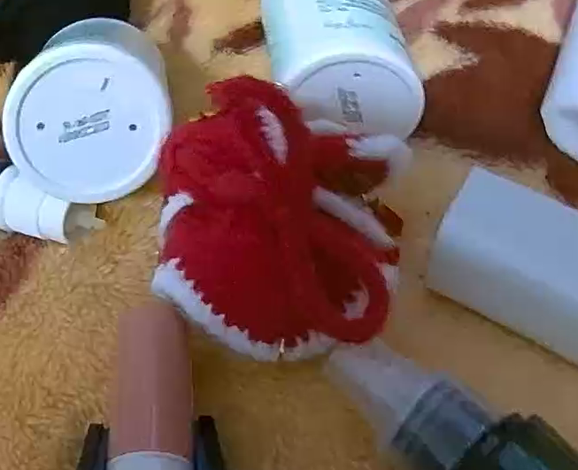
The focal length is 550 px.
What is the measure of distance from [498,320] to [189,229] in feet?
0.269

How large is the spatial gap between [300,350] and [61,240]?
0.266 feet

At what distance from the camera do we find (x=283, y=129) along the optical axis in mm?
121

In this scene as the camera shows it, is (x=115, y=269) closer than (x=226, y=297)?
No

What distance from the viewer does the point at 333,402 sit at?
11.5 cm

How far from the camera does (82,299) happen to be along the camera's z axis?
136mm

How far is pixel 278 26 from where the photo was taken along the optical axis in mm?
169

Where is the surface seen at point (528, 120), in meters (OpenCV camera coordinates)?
(0.091, -0.044, 0.188)

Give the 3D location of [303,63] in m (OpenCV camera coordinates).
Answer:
(0.006, -0.049, 0.151)

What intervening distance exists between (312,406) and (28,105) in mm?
104

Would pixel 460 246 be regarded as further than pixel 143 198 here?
No

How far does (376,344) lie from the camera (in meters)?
0.116

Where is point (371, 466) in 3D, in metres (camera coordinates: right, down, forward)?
(0.019, 0.046, 0.105)

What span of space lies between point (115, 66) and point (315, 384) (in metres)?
0.093

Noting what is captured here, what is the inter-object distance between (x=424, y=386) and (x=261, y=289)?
40 millimetres

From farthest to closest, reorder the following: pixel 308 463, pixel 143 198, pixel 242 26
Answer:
pixel 242 26, pixel 143 198, pixel 308 463

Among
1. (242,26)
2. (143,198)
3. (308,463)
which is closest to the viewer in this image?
(308,463)

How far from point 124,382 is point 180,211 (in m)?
0.047

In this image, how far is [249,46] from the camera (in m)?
0.215

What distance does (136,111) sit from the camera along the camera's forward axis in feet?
0.455

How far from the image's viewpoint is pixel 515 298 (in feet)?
0.420

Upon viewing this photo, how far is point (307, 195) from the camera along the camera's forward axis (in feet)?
0.393

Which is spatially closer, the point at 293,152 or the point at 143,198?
the point at 293,152
